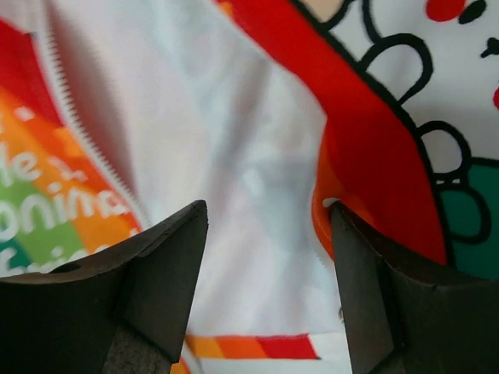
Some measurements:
What's the approach-axis offset to the white zipper teeth at (48, 52) from the fingertips? Measure in m. Format: JSON

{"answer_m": 0.083}

Say whether the white zipper teeth at (48, 52) is left of the gripper. Format: JSON

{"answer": true}

